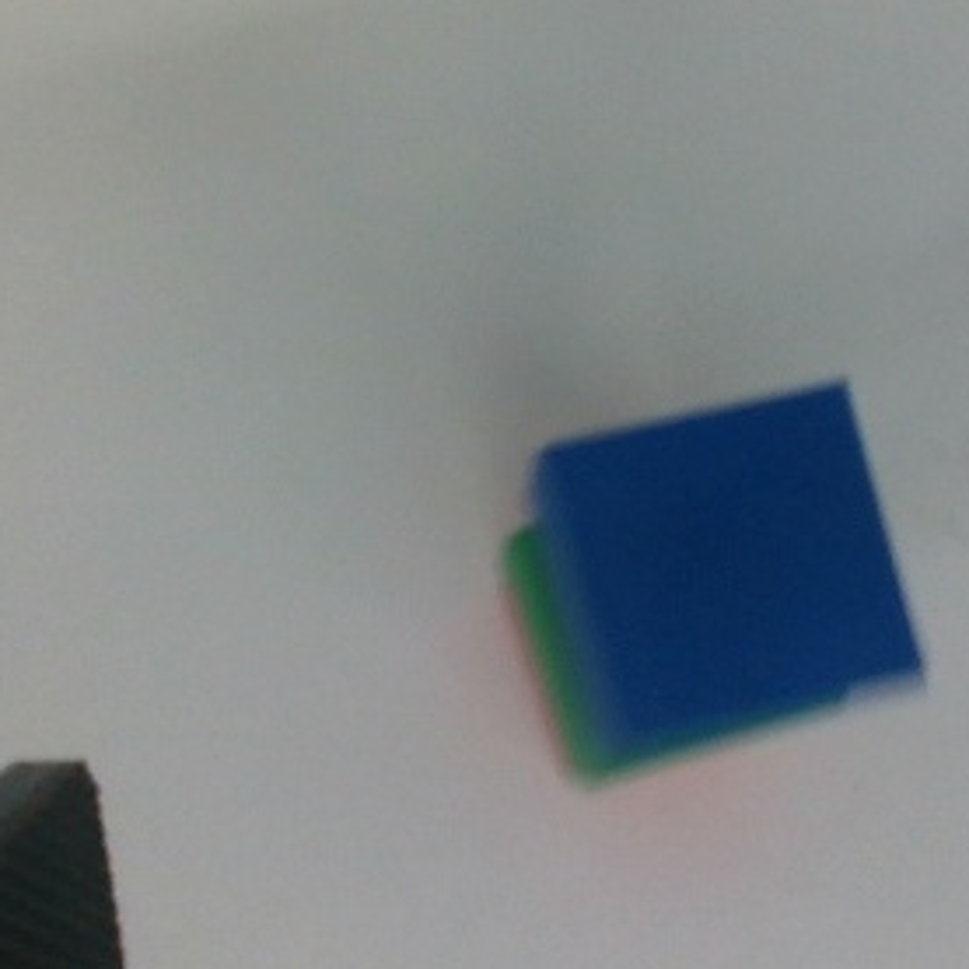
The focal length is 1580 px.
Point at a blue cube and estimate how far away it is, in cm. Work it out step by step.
Pixel: (701, 554)
Edges: (662, 422), (745, 726)
Size in the image = √((745 − 662)² + (726 − 422)²) = 315 px
Physical size ≈ 5.1 cm
Distance = focal length × physical size ÷ size in the image = 1580 × 5.1 ÷ 315 = 25.6 cm
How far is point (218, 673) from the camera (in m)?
0.387
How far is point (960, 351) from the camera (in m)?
0.410
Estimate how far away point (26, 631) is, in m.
0.386
